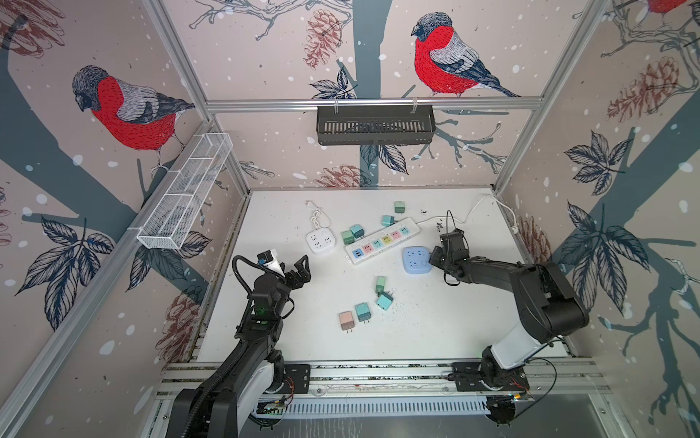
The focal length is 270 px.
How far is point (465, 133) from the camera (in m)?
1.073
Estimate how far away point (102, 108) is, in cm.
60.2
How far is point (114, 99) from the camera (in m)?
0.628
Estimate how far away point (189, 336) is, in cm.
87.5
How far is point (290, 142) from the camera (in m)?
1.098
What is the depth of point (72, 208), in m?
0.533
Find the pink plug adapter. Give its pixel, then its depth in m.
(347, 322), 0.833 m
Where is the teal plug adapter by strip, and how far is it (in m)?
(387, 221), 1.090 m
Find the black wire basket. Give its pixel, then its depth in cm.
(345, 126), 107.9 cm
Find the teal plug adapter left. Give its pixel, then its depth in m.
(358, 232), 1.051 m
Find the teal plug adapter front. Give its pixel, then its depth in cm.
(364, 314), 84.6 cm
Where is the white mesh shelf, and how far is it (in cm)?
(160, 231), 70.1 cm
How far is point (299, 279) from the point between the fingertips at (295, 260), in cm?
9.8
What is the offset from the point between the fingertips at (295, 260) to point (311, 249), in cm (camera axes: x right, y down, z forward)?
2.9, -1.6, 14.5
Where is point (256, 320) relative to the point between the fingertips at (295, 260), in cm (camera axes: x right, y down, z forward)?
-4.9, 11.2, -20.1
